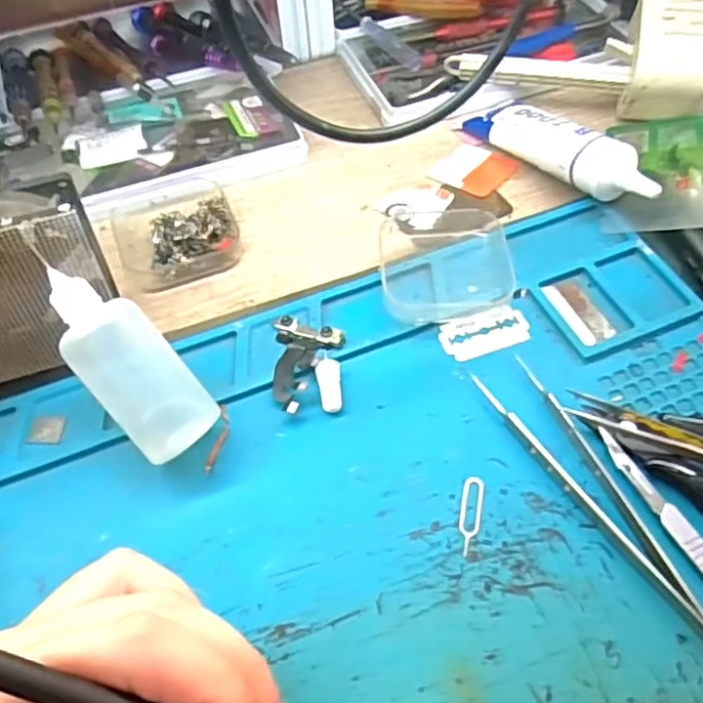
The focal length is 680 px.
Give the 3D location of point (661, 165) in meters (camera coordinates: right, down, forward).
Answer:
(0.167, -0.100, 0.368)

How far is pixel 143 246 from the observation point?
0.37 m

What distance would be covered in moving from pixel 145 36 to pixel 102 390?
314mm

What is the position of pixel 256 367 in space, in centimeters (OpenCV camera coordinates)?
(-4.4, 0.7, 31.4)

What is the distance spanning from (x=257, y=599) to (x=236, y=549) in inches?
0.86

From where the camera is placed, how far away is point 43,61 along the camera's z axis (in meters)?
0.46

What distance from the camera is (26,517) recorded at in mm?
274

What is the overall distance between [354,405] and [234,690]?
0.15 meters

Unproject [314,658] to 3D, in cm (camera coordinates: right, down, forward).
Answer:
(-1.3, 10.9, 24.4)

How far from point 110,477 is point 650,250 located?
10.95 inches

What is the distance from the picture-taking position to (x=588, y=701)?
0.762ft

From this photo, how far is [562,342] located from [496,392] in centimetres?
4.3

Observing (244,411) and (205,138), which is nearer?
(244,411)

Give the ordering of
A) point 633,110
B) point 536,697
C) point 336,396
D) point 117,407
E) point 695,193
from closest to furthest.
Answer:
1. point 536,697
2. point 117,407
3. point 336,396
4. point 695,193
5. point 633,110

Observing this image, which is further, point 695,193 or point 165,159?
point 165,159

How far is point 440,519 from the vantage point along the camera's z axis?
0.27 meters

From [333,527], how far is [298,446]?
40 mm

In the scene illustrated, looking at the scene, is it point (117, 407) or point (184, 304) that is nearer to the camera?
point (117, 407)

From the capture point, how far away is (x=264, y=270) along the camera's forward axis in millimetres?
361

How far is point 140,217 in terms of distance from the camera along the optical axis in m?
0.38

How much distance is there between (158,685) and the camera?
169mm

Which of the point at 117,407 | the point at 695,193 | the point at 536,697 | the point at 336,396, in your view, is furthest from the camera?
the point at 695,193

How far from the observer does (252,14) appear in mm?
485
